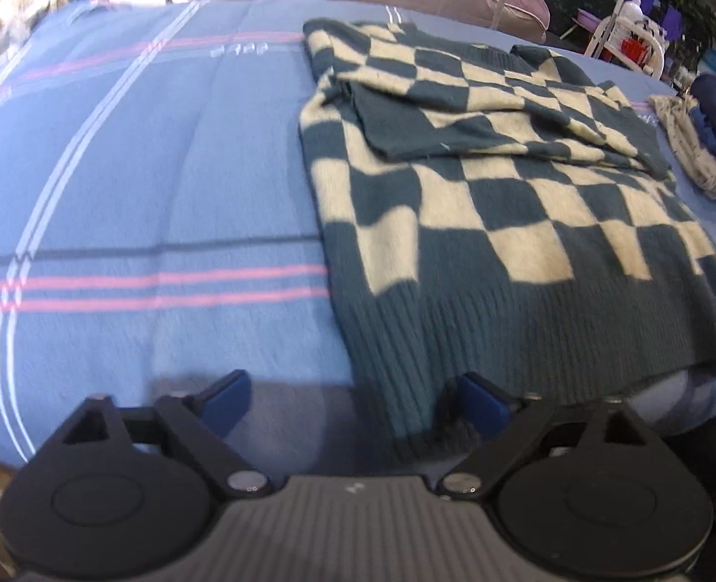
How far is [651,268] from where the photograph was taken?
21.3 centimetres

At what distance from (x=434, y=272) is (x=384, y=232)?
0.036 m

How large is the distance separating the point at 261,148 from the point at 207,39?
24.4cm

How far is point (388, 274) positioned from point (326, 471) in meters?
0.101

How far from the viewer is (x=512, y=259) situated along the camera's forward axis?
8.10 inches

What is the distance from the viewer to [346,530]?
0.047 metres

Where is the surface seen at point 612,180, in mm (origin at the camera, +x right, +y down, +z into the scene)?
(232, -100, 262)

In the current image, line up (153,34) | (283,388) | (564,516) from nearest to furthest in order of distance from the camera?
(564,516) → (283,388) → (153,34)

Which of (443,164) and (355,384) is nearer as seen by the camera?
(355,384)

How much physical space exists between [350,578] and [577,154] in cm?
36.1

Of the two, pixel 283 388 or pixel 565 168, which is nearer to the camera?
pixel 283 388

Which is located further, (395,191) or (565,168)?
(565,168)

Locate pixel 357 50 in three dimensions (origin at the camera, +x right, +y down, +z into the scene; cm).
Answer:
(0.0, -26.0, 33.2)

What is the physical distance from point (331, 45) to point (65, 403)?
14.55 inches

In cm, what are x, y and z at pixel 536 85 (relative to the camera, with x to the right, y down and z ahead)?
(22.2, -25.3, 35.9)

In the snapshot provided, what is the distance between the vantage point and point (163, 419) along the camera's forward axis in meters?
0.080

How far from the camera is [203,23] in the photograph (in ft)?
1.157

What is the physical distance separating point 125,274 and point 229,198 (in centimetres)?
7.6

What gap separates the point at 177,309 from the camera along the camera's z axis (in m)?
0.167

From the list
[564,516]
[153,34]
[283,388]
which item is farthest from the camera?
[153,34]

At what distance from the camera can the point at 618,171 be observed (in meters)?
0.294

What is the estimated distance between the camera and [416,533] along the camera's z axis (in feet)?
0.153

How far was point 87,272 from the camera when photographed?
162 mm
